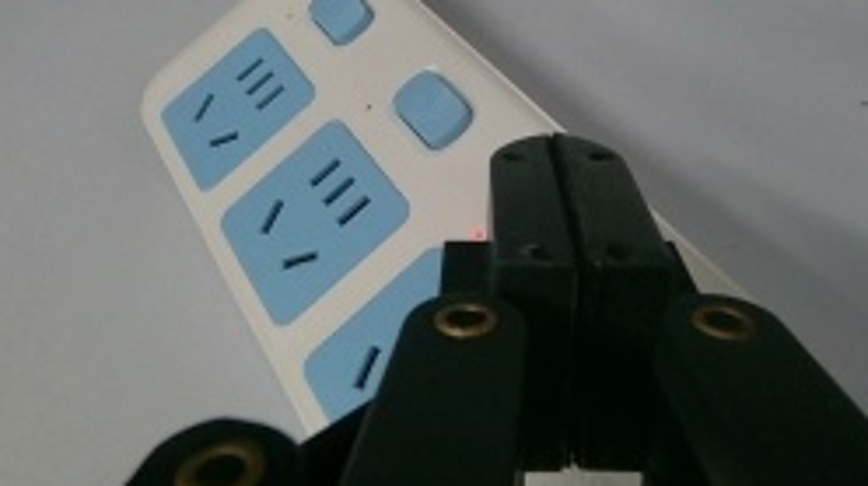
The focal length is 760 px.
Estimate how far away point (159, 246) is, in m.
0.207
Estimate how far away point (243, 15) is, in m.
0.195
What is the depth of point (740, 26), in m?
0.172
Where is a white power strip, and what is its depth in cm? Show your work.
Position in the image: (330, 113)
Edges: (226, 277), (448, 30)
Size in pixels = √((448 - 226)² + (277 - 30)²) = 332 px
True size ≈ 6.9 cm
Distance = focal length · true size / size in pixels = 760 · 6.9 / 332 = 15.8 cm
